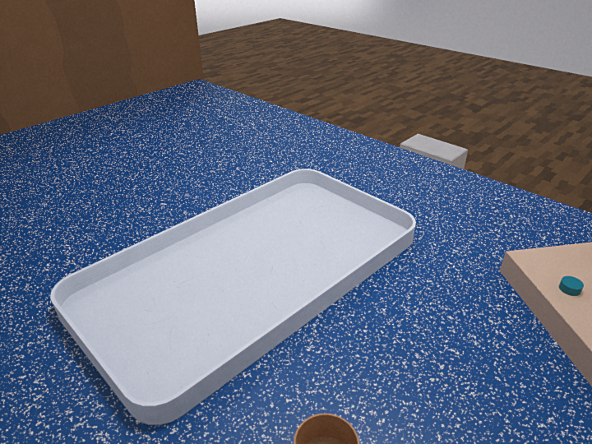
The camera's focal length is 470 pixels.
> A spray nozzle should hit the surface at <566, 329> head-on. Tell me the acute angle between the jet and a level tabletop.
~1°.
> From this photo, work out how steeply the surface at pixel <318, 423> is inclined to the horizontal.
~87°.
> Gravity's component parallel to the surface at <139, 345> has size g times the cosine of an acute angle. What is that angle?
~90°.
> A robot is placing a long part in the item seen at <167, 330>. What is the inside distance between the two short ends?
~336 mm.
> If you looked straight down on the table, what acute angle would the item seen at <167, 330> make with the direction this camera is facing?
~46°.
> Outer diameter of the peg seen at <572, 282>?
~18 mm.
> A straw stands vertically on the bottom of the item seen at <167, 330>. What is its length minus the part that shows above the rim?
~20 mm.
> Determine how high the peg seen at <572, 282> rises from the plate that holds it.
~8 mm.
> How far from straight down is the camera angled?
~56°.
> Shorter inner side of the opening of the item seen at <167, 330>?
~179 mm.
